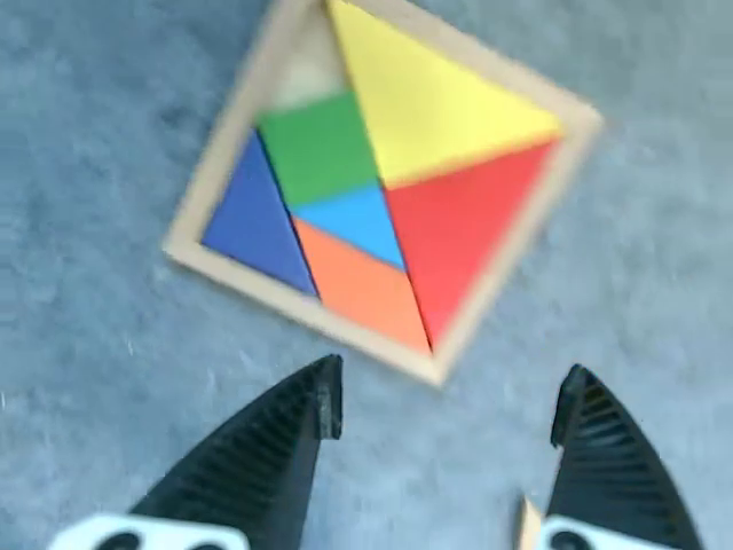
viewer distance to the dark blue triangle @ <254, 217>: 7.5 inches
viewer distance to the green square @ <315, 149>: 7.2 inches
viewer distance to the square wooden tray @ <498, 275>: 7.7 inches
